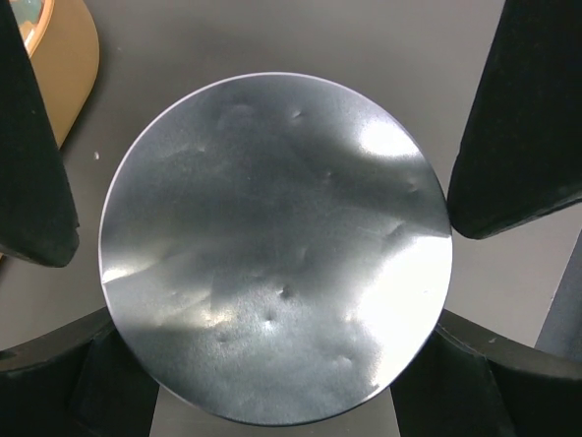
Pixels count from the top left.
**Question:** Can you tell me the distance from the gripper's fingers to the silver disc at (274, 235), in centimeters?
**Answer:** ~6.7 centimeters.

